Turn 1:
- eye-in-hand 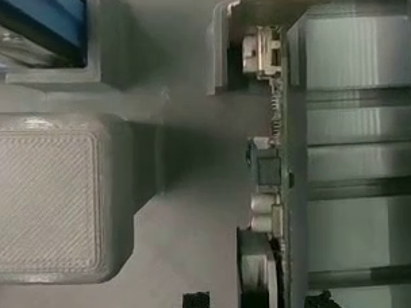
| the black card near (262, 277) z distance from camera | 15.4 cm |
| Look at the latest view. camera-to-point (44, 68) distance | 19.0 cm |
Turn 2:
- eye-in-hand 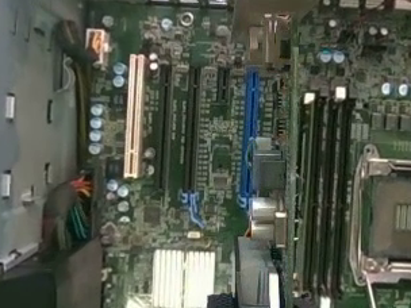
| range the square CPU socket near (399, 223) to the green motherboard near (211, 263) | 13.9 cm |
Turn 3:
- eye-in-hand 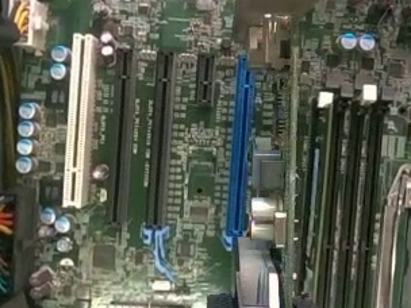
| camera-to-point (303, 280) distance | 27.6 cm |
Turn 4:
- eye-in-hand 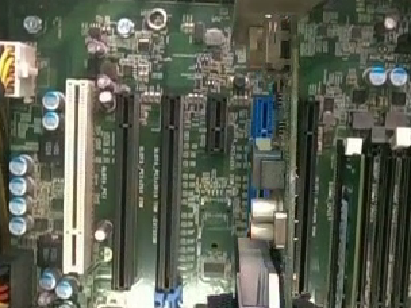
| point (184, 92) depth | 24.4 cm |
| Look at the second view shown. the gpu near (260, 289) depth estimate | 13.7 cm |
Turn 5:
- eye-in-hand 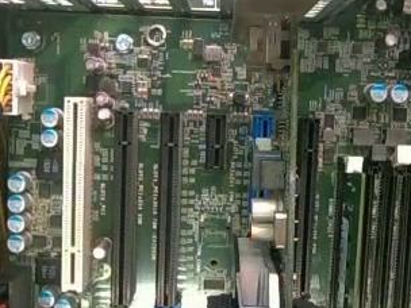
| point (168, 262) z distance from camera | 24.7 cm |
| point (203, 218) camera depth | 24.6 cm |
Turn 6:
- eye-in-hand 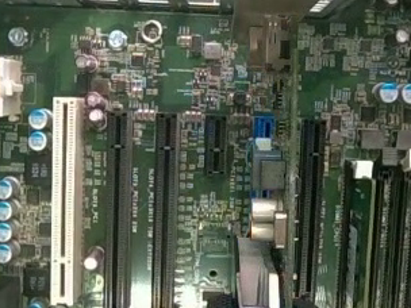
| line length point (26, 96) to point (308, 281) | 14.5 cm |
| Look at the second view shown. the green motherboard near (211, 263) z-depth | 38.2 cm |
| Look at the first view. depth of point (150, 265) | 23.2 cm |
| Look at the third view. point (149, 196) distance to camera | 27.0 cm |
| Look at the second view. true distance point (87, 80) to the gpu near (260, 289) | 27.4 cm |
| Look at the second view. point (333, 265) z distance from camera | 38.0 cm |
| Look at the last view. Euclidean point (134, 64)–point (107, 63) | 1.1 cm |
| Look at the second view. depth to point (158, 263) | 38.2 cm |
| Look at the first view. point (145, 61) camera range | 22.7 cm |
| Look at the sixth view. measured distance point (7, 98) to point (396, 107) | 16.0 cm |
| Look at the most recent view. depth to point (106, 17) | 22.5 cm |
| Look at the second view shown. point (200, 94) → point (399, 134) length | 14.6 cm |
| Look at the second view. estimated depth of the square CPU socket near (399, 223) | 37.9 cm |
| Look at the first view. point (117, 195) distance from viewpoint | 9.1 cm |
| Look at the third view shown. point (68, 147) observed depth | 26.5 cm |
